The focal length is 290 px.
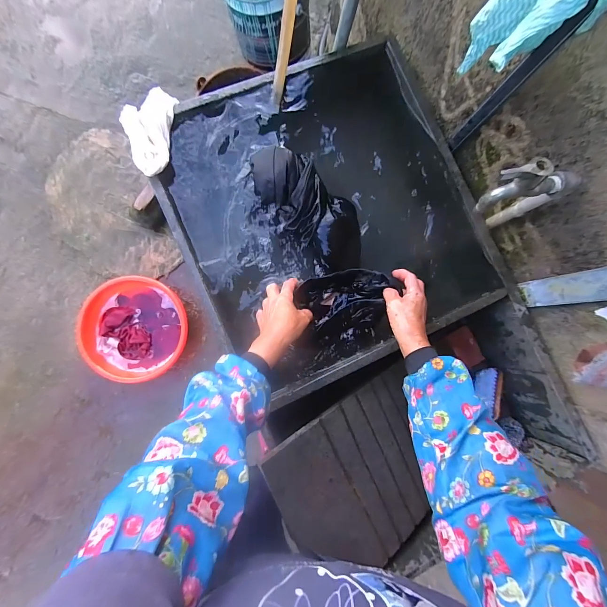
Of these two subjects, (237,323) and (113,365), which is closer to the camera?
(237,323)

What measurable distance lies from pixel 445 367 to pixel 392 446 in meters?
0.261

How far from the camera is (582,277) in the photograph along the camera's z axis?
0.449 meters

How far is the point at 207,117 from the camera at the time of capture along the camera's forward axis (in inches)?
20.85

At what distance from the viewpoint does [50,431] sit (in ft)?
3.421

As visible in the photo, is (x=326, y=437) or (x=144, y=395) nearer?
(x=326, y=437)

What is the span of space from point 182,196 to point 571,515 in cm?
150.8

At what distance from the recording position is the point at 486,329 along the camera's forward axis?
2.134 feet

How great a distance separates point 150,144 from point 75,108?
3.192 ft

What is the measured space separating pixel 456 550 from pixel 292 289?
1.257 feet

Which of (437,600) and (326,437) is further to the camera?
(326,437)

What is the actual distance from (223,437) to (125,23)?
1568 mm

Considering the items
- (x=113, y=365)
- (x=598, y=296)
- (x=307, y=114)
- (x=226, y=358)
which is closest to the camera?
(x=226, y=358)

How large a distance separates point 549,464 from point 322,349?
49.7 cm

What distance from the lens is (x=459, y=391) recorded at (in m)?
0.366

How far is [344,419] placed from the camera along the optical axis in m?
0.532

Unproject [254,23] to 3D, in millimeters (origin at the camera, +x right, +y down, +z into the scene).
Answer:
(-148, -854, 889)

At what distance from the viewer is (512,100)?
44.5cm

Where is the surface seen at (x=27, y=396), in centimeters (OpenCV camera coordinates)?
(-103.8, 34.9, 109.7)

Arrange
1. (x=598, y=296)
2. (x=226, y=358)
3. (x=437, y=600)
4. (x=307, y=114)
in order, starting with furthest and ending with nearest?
(x=307, y=114), (x=598, y=296), (x=226, y=358), (x=437, y=600)

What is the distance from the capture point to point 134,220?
1088 mm

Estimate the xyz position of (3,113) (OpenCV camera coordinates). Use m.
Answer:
(-1.123, -0.709, 1.093)

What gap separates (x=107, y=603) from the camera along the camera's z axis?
0.171 metres
